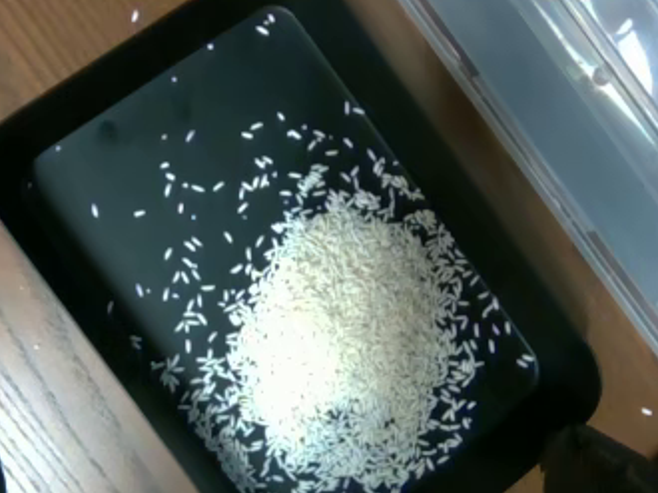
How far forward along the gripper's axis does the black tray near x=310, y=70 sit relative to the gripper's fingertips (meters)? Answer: 0.272 m
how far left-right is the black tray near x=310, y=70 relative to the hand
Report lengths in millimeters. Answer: right: 22 mm
